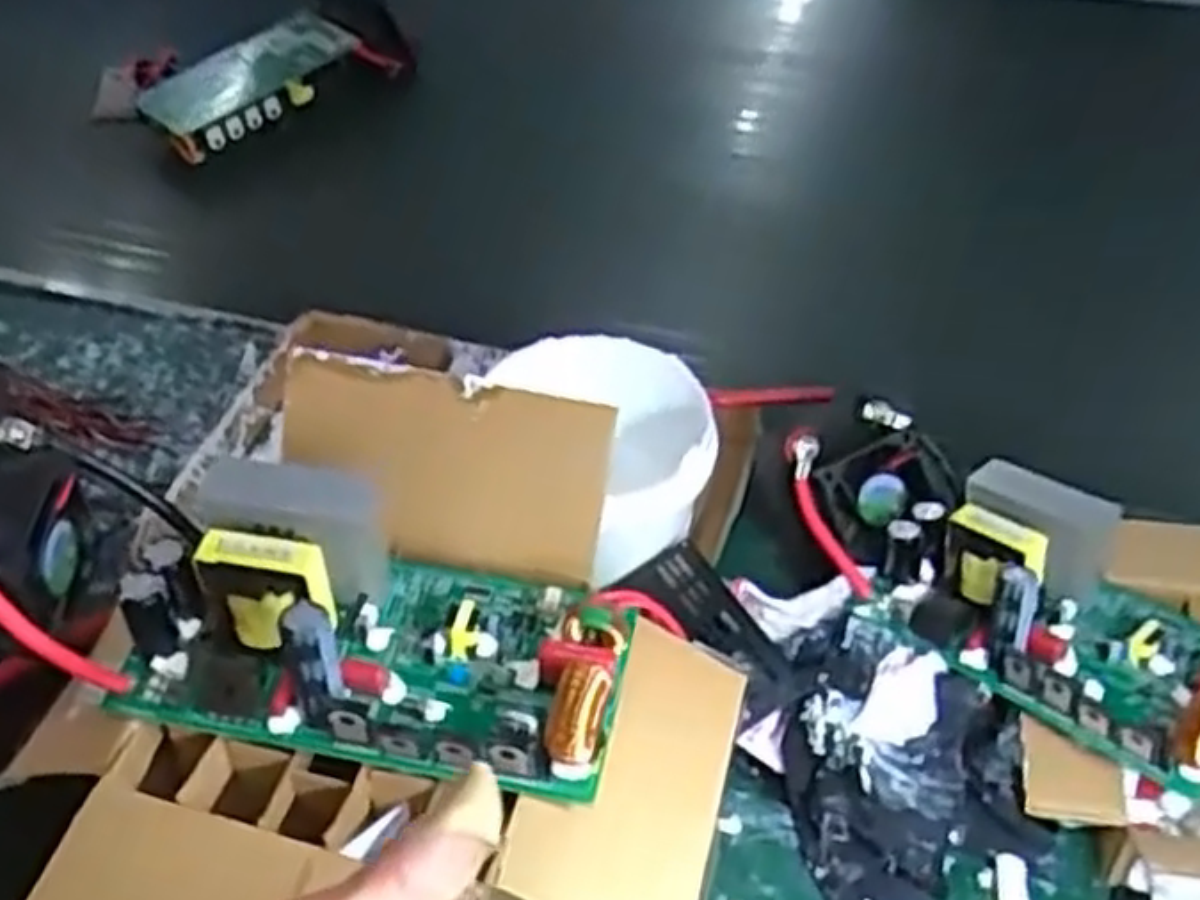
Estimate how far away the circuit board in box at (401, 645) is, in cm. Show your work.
Endpoints: (81, 460), (593, 793)
Real size ~ 23.1 cm
Size in the image = sqrt((593 - 81)**2 + (793 - 460)**2) = 611 px
Focal length ~ 1190 px
Distance from the camera = focal length * real size / size in the image = 1190 * 23.1 / 611 = 45.0 cm
